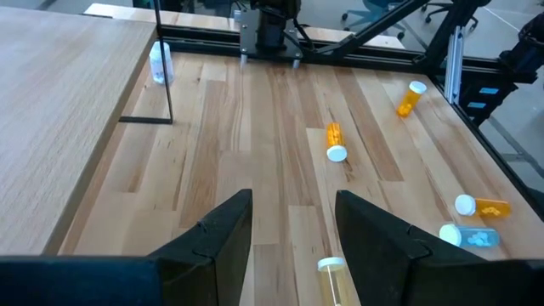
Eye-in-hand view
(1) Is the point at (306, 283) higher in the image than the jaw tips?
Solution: no
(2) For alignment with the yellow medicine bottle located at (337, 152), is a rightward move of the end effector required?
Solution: yes
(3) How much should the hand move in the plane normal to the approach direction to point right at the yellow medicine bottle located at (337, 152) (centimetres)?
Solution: right by 7.8 centimetres and down by 7.4 centimetres
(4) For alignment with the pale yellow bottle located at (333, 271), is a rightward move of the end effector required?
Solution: yes
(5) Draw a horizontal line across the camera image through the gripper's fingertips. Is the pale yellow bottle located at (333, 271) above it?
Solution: no
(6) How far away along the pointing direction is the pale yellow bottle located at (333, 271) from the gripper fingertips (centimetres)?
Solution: about 13.5 centimetres
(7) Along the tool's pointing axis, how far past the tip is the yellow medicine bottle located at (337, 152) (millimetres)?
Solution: about 271 millimetres
